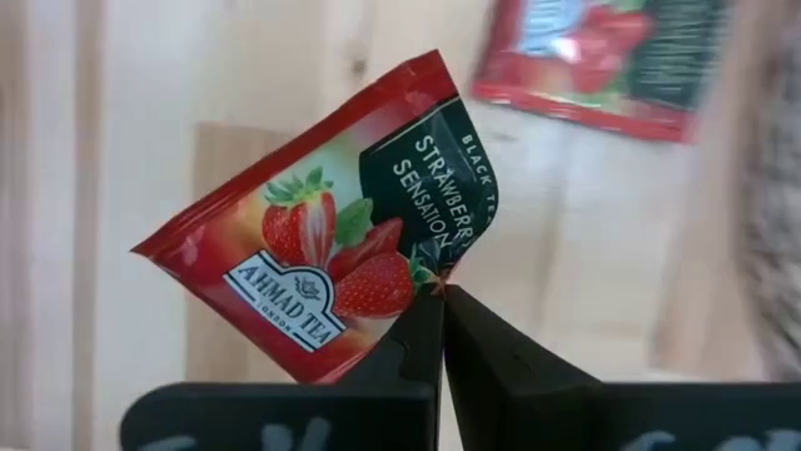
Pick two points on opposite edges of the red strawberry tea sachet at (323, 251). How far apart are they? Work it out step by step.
Real size ≈ 7.3 cm
Opposite edges: (225, 318), (481, 145)
Apparent size = sqrt((481 - 225)^2 + (318 - 145)^2) = 309 px
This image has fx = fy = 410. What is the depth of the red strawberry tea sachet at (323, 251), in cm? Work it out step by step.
Distance from the camera = focal length * real size / apparent size = 410 * 7.3 / 309 = 9.7 cm
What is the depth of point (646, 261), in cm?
14.5
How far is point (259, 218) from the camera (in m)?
0.090
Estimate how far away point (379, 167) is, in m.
0.093
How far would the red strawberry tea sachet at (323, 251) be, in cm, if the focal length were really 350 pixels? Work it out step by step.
Distance from the camera = focal length * real size / apparent size = 350 * 7.3 / 309 = 8.3 cm
